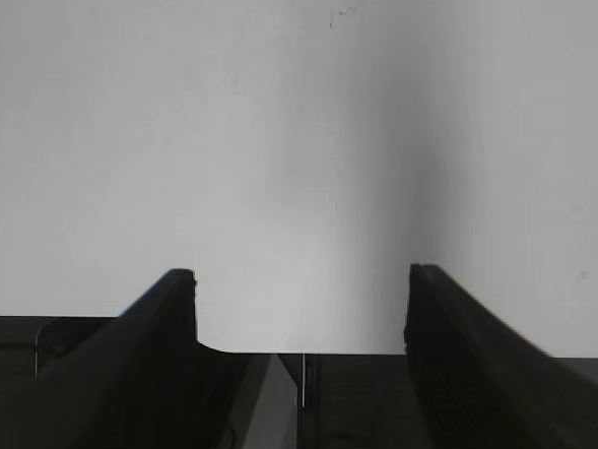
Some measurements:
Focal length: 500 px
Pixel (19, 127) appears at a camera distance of 13.6 inches.
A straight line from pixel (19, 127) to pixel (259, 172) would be 6.6 inches long.
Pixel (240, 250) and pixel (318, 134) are 3.8 inches apart.
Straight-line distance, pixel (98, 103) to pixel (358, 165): 7.2 inches.
